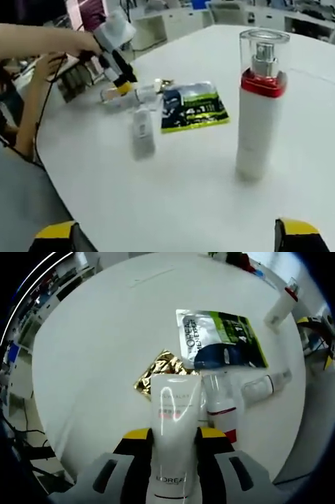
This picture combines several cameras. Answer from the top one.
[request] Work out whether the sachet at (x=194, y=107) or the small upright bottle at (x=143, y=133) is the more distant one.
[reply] sachet
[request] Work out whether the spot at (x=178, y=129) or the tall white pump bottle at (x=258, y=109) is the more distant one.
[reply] spot at (x=178, y=129)
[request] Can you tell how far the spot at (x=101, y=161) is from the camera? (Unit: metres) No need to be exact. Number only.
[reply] 0.29
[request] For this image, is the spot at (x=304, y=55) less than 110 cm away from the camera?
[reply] Yes
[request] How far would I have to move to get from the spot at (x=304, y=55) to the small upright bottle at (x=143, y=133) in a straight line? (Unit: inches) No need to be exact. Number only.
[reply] 25
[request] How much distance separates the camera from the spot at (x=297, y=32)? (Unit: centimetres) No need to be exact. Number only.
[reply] 185
